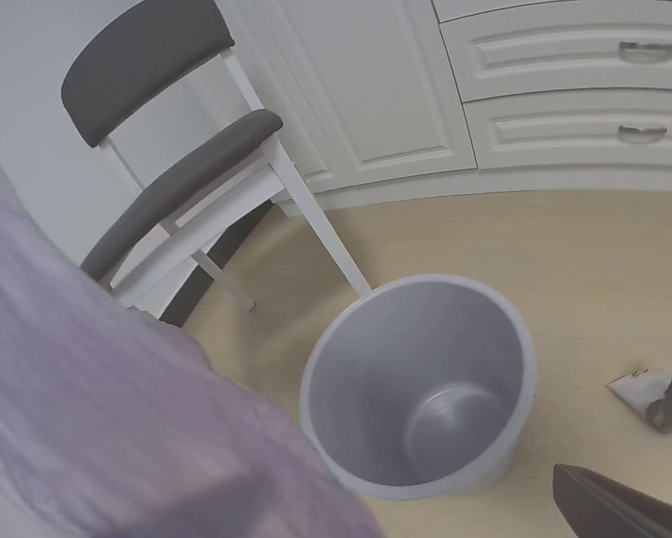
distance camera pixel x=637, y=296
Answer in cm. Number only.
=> 36.5
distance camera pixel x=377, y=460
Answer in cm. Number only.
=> 32.3
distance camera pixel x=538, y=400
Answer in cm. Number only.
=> 35.7
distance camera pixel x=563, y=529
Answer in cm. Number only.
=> 22.0
